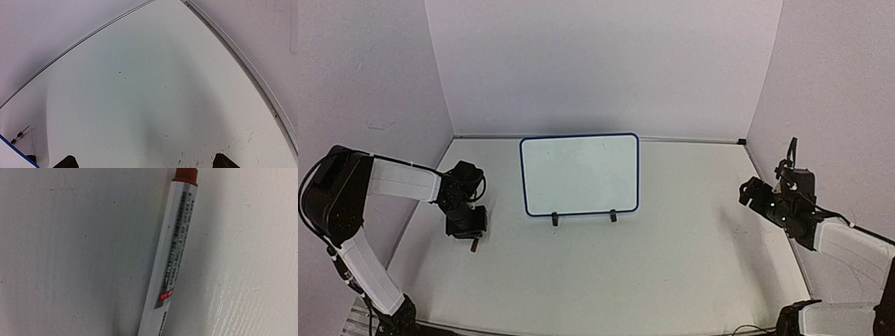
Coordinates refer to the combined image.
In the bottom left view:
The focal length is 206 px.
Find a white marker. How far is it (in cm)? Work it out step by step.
Position in the image: (174, 254)
Endpoints: (152, 270), (177, 276)
Apparent size = √((177 - 152)² + (276 - 270)²) = 26 px
True size ≈ 1.0 cm
Depth = focal length × true size / apparent size = 206 × 1.0 / 26 = 7.9 cm
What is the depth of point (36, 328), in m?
0.092
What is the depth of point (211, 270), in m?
0.091
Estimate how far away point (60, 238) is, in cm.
8.6
